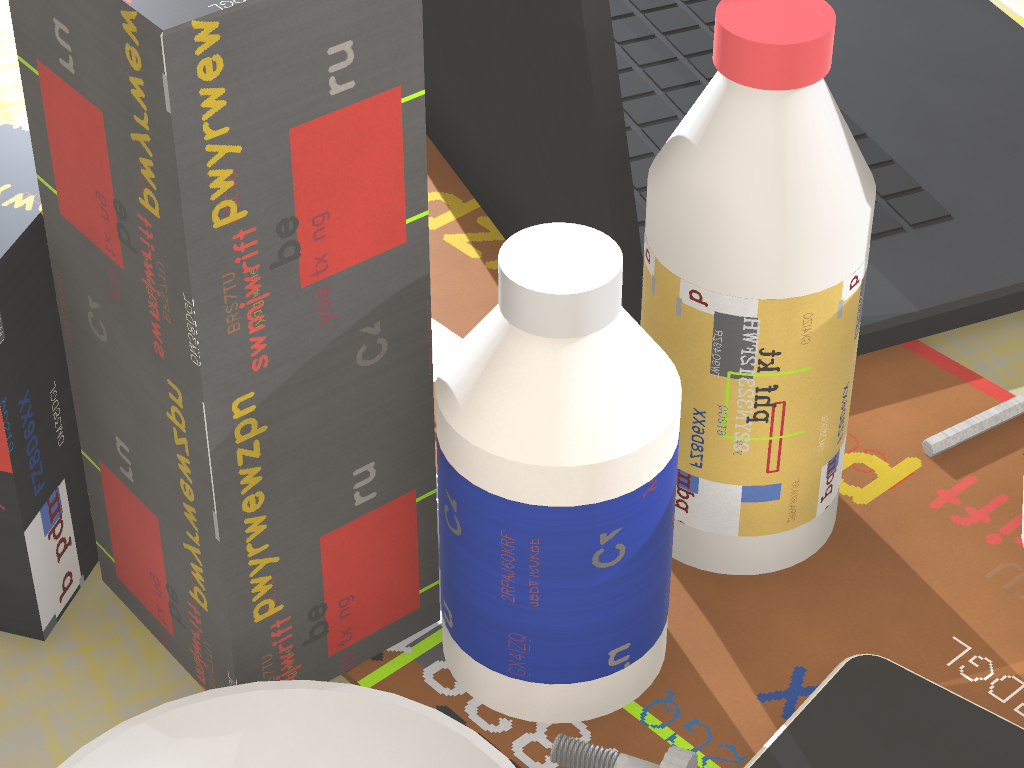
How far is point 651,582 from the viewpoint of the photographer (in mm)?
560

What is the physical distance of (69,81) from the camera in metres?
0.492

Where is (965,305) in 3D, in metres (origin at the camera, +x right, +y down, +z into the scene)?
(0.148, -0.026, 0.705)

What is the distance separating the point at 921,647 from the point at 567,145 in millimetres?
177

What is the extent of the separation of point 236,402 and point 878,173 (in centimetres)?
32.7

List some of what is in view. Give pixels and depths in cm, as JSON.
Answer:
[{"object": "bottle", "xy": [557, 487], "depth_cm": 52.4}]

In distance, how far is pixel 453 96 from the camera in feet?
2.439

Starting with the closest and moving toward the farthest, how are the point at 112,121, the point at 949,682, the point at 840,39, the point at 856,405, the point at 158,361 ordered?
the point at 112,121, the point at 158,361, the point at 949,682, the point at 856,405, the point at 840,39

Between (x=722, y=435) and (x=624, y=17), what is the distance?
0.306 meters

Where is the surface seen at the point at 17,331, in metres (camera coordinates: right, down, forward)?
(-0.125, -0.013, 0.548)

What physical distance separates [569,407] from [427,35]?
0.862ft

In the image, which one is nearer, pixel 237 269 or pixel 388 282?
pixel 237 269

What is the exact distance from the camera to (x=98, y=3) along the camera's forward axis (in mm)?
463

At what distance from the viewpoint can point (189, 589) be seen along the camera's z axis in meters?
0.562

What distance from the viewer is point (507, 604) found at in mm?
552

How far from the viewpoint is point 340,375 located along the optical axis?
529mm

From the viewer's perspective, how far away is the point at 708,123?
21.72 inches

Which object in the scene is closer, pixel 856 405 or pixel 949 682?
pixel 949 682
